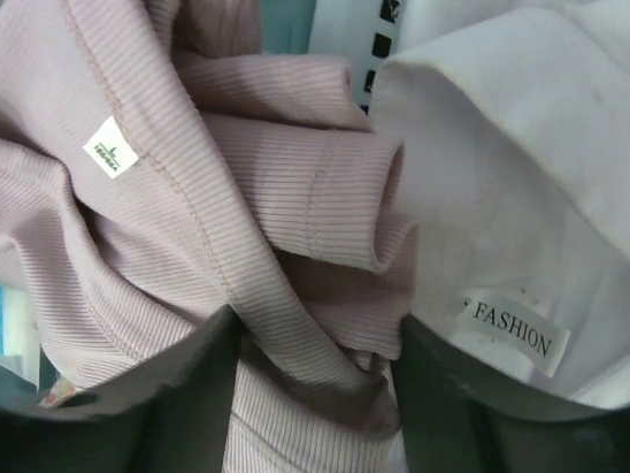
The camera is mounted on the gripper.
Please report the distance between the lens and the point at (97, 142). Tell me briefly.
Somewhere near 0.126m.
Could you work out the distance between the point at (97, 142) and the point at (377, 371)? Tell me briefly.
I get 0.102m.
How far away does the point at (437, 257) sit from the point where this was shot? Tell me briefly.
0.135m, roughly.
